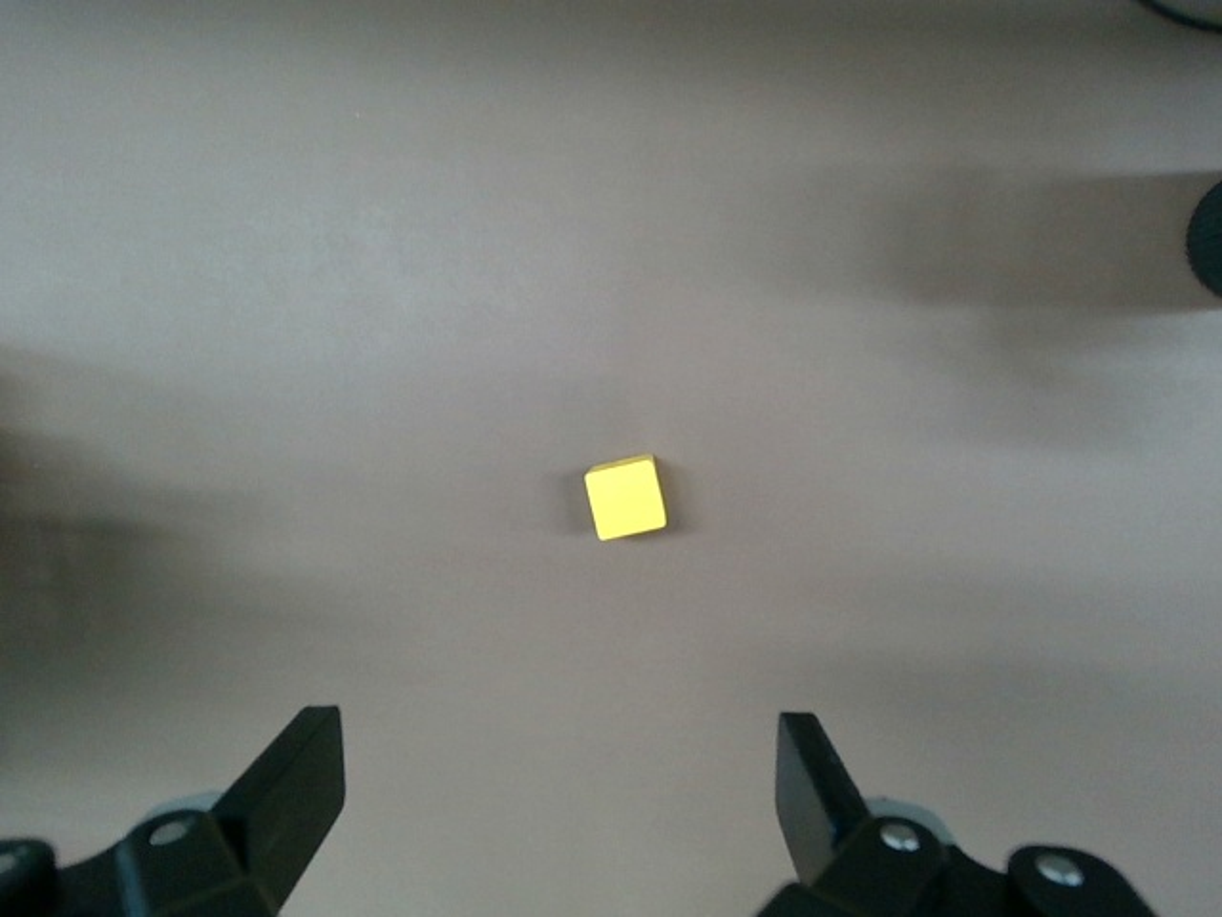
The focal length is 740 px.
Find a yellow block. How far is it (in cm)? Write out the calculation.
Pixel: (625, 491)
Endpoints: (618, 462), (634, 534)
Size in the image = sqrt((634 - 618)^2 + (534 - 462)^2) = 74 px
True size: about 5.3 cm
Distance from the camera = focal length * true size / size in the image = 740 * 5.3 / 74 = 53.0 cm
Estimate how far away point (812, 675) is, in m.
0.573
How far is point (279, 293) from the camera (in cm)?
57.9
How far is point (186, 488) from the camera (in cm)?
60.1
